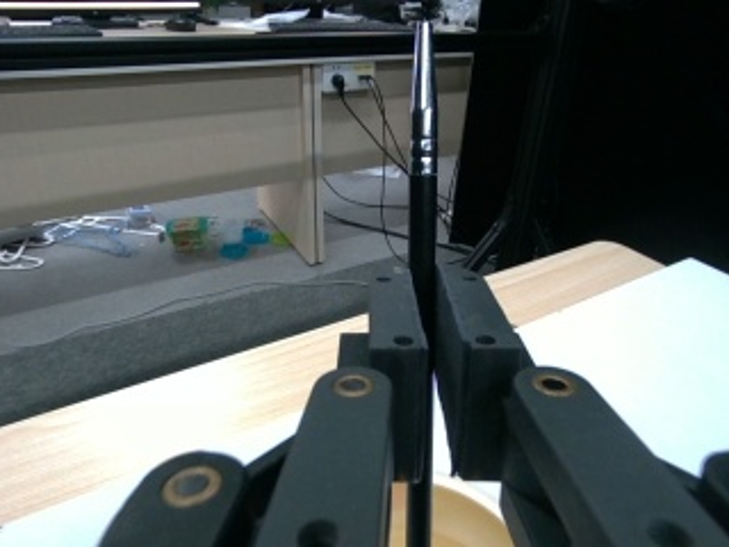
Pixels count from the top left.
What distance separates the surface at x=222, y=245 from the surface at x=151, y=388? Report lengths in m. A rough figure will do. roughly 1.6 m
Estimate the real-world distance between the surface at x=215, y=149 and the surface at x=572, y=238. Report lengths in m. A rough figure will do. roughly 1.0 m
